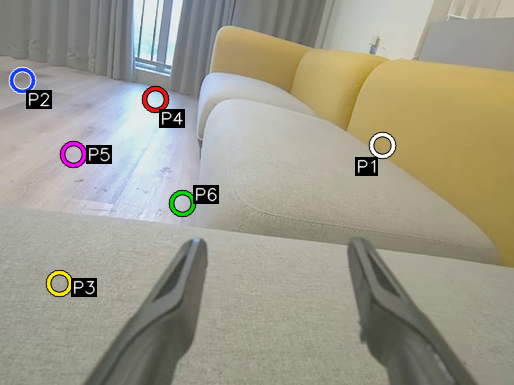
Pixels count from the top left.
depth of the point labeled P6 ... 131cm.
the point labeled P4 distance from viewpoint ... 295cm.
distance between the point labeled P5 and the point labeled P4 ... 156cm.
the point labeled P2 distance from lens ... 254cm.
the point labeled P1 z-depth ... 132cm.
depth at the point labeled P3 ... 25cm.
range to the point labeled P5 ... 150cm.
